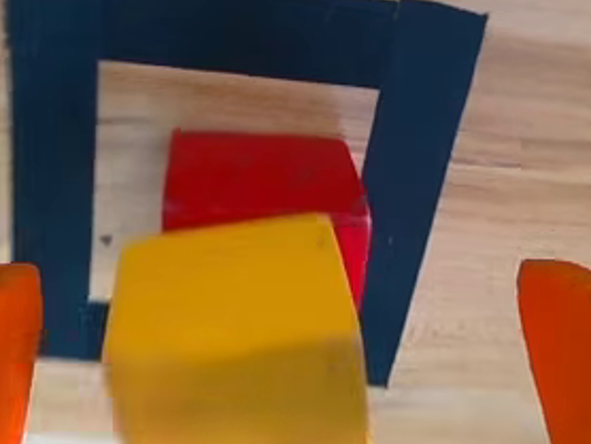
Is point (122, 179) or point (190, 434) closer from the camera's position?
point (190, 434)

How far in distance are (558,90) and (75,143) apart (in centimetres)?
11.0

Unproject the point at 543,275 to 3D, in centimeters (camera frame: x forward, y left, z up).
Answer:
(14.6, -4.3, -0.9)

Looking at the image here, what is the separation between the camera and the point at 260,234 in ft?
0.486

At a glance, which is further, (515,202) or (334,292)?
(515,202)

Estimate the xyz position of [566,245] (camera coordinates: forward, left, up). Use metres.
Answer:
(0.211, -0.067, -0.006)

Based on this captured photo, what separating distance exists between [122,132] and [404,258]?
0.076 metres

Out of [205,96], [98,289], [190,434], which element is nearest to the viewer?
[190,434]

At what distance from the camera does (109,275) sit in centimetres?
20.6

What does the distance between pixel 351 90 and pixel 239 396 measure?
87mm

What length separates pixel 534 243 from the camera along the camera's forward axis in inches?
8.27

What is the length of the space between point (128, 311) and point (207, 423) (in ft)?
0.072

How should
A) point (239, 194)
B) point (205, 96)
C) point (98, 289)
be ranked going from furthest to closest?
point (98, 289) > point (205, 96) > point (239, 194)

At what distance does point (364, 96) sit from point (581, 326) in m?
0.078

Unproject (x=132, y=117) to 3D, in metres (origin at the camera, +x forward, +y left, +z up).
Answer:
(0.187, 0.037, 0.023)

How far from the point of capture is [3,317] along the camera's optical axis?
0.125 meters

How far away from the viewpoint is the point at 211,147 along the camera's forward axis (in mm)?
182

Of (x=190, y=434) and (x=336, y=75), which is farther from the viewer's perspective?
(x=336, y=75)

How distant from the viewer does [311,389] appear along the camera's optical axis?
0.410 ft

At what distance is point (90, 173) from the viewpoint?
192 millimetres

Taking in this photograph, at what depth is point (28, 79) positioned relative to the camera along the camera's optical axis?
0.594 ft

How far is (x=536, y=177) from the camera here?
20.1cm
